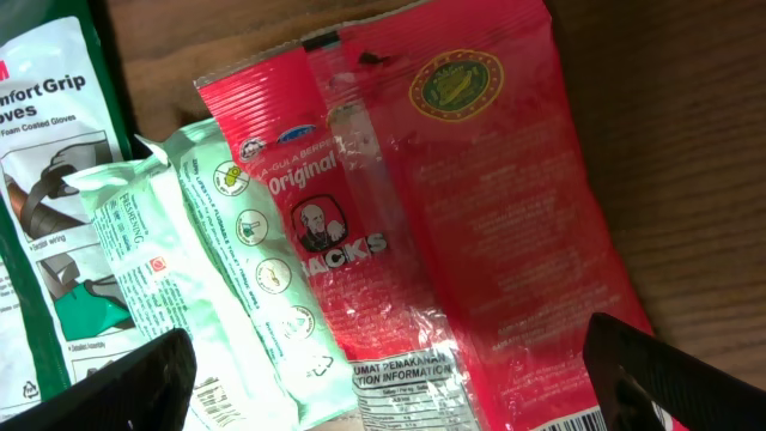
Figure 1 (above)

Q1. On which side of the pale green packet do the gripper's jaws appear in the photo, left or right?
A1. right

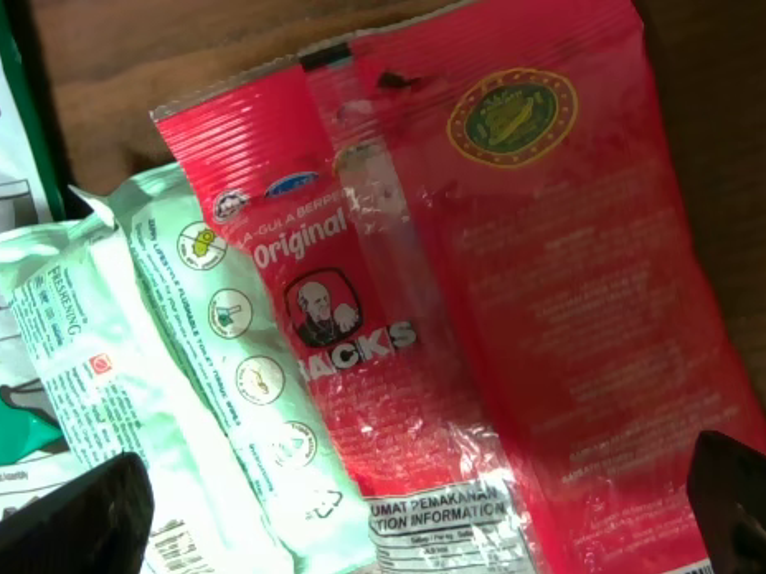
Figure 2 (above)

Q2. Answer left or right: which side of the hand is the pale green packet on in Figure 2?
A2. left

